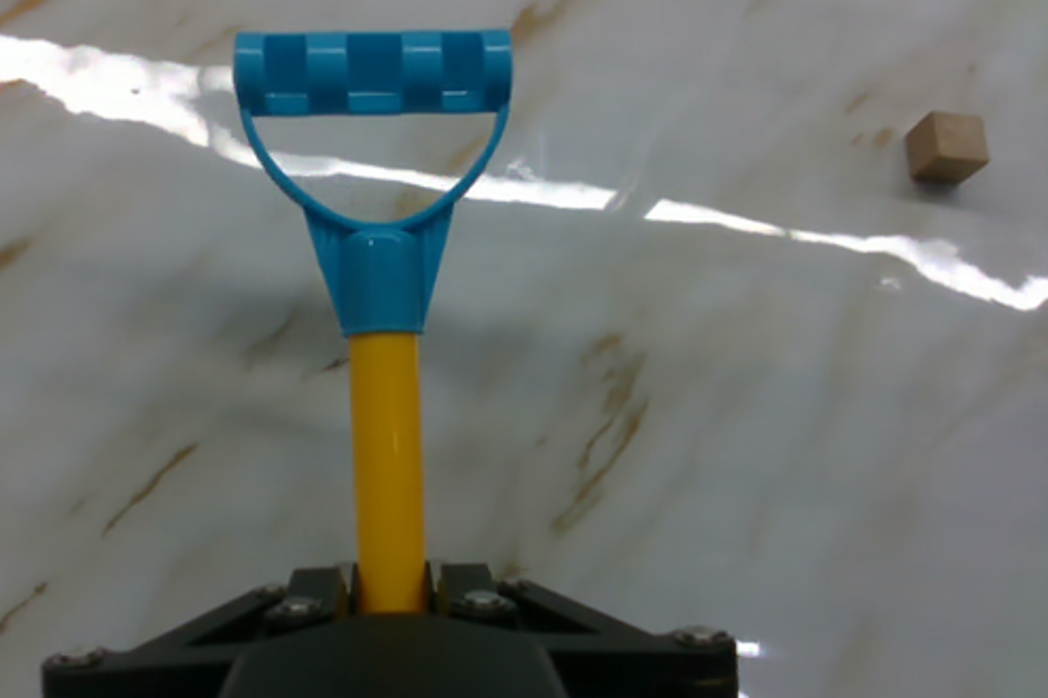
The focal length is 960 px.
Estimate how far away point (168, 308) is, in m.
0.321
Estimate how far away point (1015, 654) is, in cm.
30.7
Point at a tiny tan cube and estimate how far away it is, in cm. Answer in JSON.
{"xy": [945, 143], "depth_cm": 35.1}
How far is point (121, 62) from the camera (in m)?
0.352
